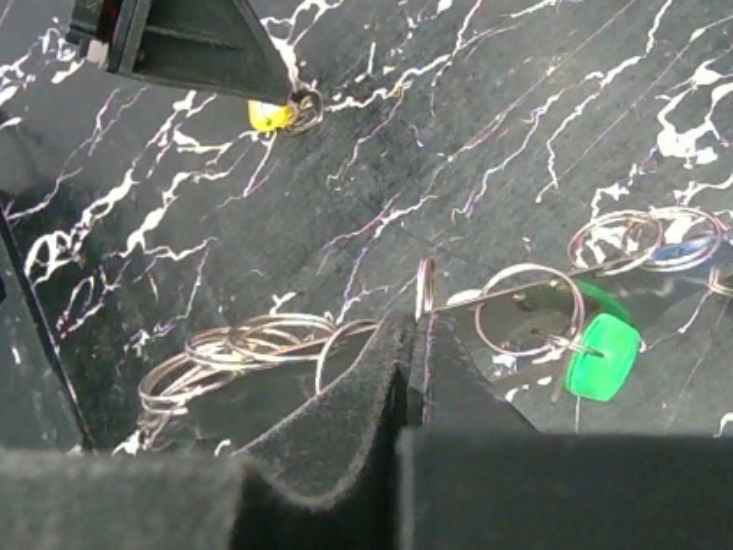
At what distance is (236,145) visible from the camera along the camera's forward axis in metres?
0.41

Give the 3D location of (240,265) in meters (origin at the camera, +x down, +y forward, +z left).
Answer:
(-0.005, 0.391, 0.061)

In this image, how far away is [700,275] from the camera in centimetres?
27.8

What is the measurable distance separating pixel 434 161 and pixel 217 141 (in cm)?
13.2

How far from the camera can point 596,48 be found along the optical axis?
0.32 metres

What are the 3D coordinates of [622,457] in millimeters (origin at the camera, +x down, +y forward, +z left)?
(8, 33, -11)

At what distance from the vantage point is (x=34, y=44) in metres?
0.52

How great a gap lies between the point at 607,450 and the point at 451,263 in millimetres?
300

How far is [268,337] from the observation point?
0.38 m

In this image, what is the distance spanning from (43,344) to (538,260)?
29.6cm

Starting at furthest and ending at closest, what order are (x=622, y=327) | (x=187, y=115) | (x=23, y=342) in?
(x=23, y=342), (x=187, y=115), (x=622, y=327)

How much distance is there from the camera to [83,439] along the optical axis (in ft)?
1.40

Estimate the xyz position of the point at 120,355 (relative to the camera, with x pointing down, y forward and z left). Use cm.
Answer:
(4.1, 42.0, 12.7)

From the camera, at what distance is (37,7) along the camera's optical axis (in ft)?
1.72

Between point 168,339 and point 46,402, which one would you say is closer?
point 168,339

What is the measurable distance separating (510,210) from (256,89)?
136 millimetres

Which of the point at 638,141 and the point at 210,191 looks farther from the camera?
the point at 210,191

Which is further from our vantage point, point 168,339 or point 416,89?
point 168,339

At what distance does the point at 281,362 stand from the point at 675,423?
18.1cm

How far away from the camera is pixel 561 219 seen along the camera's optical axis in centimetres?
31.0

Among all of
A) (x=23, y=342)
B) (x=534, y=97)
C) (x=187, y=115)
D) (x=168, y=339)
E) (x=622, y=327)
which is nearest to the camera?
(x=622, y=327)

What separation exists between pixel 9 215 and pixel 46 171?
0.122 ft

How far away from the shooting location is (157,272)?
1.375 feet
